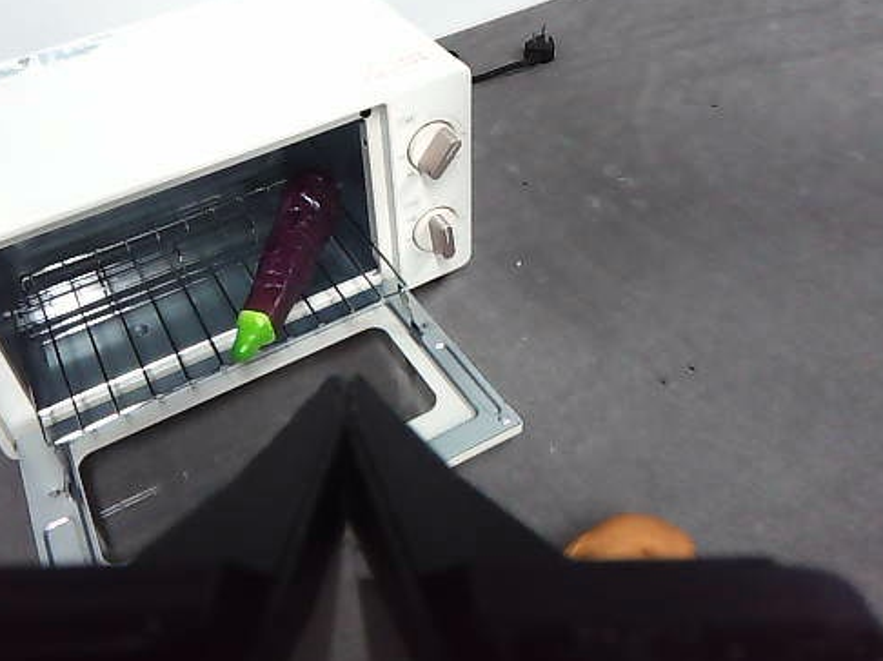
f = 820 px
I'm trying to figure out the layout here. Is the rack at column 122, row 322 on the left or the right of the eggplant at column 307, row 213 in the photo?
=> left
At a 21 mm opening, is the eggplant at column 307, row 213 too wide for the gripper fingers?
=> yep
On screen, must the eggplant at column 307, row 213 move down or up to reach the rack at column 122, row 322?
=> down
